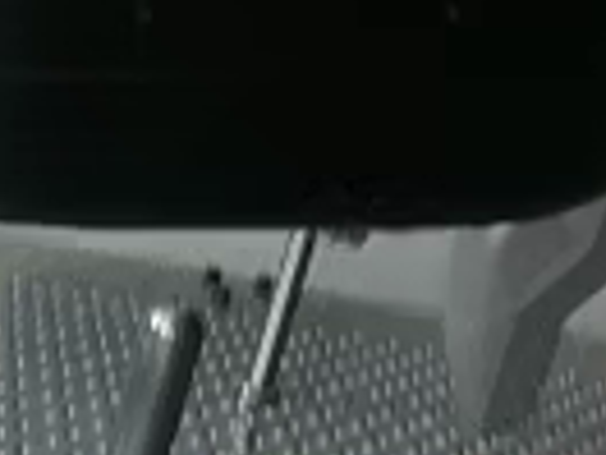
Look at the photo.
1. need distance the surface at [429, 420] to the surface at [98, 379]
I need it in inches.
About 6.2 inches
2. need distance the surface at [112, 319] to the surface at [562, 360]
I need it in inches.
About 10.2 inches
3. need distance the surface at [305, 333] to the surface at [406, 324]
I need it in inches.
About 3.1 inches
4. Less than 40 inches from the camera: is that where the surface at [112, 319] is? Yes or no?
Yes
